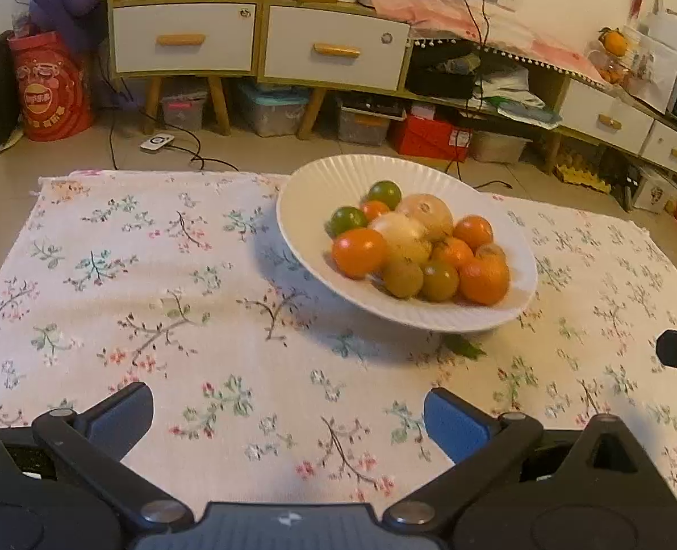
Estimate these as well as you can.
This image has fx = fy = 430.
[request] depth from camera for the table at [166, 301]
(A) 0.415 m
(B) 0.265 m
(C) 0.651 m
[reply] B
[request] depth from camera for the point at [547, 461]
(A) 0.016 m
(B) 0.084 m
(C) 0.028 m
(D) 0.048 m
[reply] B
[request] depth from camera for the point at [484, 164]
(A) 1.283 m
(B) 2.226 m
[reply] A
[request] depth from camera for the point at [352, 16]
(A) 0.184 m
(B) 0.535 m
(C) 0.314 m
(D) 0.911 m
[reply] D
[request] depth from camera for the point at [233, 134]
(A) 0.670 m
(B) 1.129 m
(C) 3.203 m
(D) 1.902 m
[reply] B
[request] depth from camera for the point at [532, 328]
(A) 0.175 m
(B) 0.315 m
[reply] B
